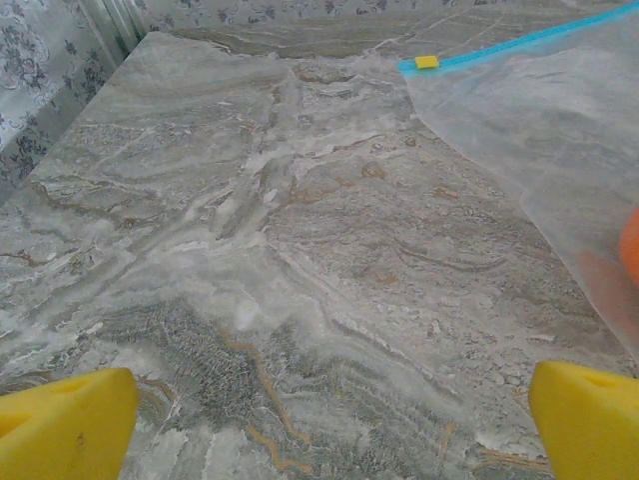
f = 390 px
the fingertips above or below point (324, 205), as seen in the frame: below
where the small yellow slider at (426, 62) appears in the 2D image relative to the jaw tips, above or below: above
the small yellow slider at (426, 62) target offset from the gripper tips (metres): right 0.073, up 0.066, forward 0.257
